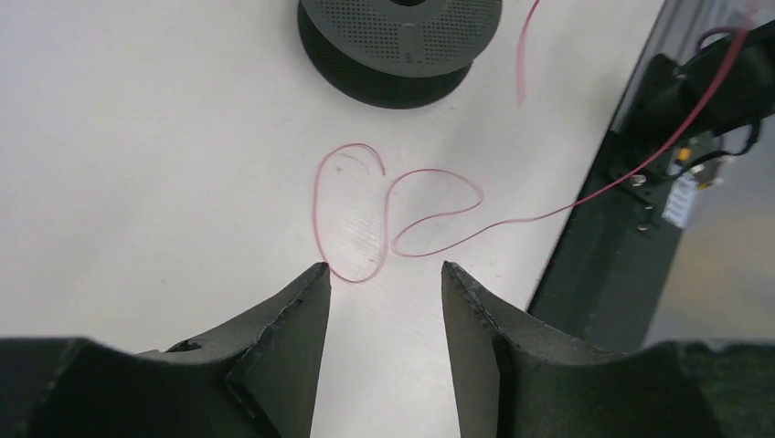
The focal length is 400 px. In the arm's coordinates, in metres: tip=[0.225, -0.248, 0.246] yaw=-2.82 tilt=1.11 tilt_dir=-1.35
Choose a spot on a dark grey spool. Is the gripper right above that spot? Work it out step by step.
Dark grey spool: at (402, 37)
Spot straight below the gripper: (341, 297)
Gap right in the image ≈ 0.041 m
Gap up in the image ≈ 0.225 m
Image right, in the arm's axes = (cos(yaw), sin(yaw)) = (cos(-2.82), sin(-2.82)) = (-0.949, -0.316)
Image up, in the arm's axes = (-sin(yaw), cos(yaw)) = (0.316, -0.949)
Move = gap right × image right + gap up × image up = 0.041 × (-0.949, -0.316) + 0.225 × (0.316, -0.949) = (0.032, -0.226) m
Target = tip + move = (0.225, -0.248) + (0.032, -0.226) = (0.257, -0.474) m
Distance to move = √(0.032² + (-0.226)²) = 0.228 m
Lined up (within 0.02 m)? 0.228 ≥ 0.02, so no
